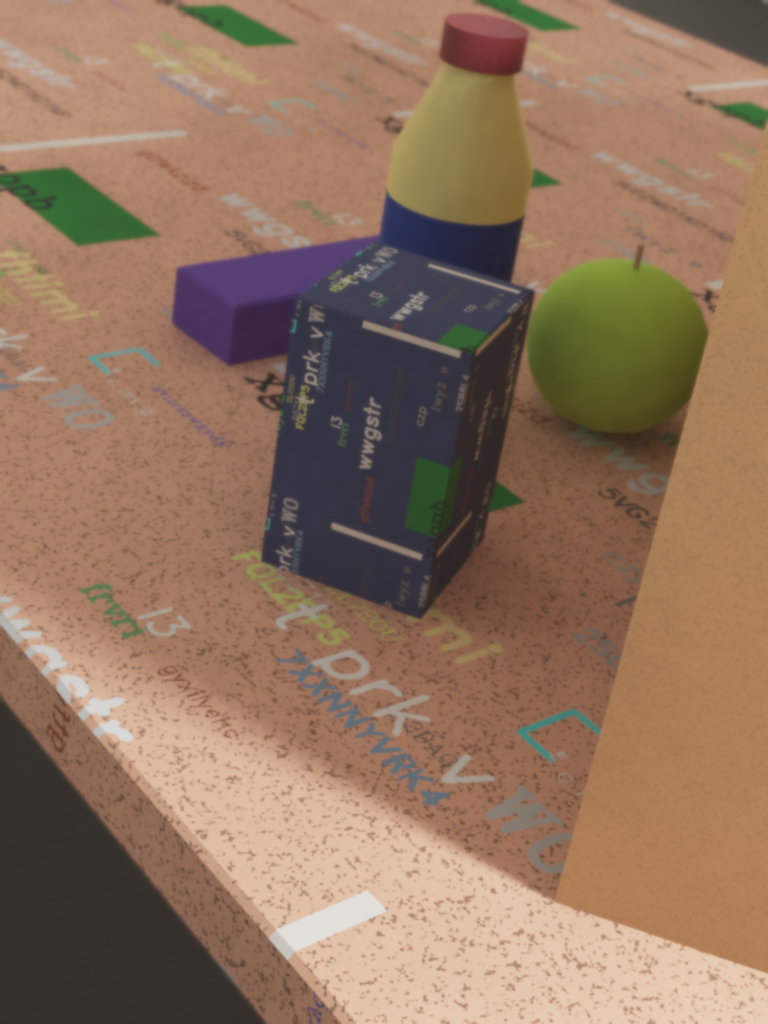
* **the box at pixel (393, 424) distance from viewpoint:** 19.9 inches
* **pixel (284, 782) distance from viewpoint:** 17.9 inches
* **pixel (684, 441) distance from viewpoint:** 14.2 inches
